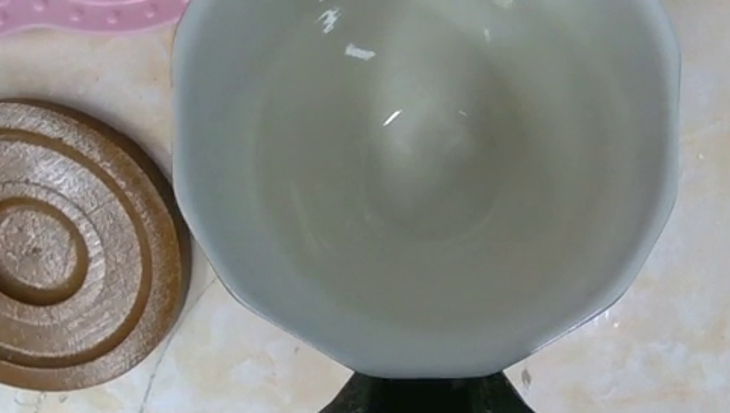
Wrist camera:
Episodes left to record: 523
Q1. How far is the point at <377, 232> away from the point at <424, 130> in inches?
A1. 0.9

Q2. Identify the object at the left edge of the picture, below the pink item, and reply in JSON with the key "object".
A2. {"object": "round brown disc with concentric grooves"}

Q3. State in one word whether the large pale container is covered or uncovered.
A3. Uncovered

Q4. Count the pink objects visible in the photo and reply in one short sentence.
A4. There is one pink object visible.

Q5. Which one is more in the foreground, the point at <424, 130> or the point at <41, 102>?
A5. point at <424, 130>

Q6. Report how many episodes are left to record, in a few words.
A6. 523 episodes left

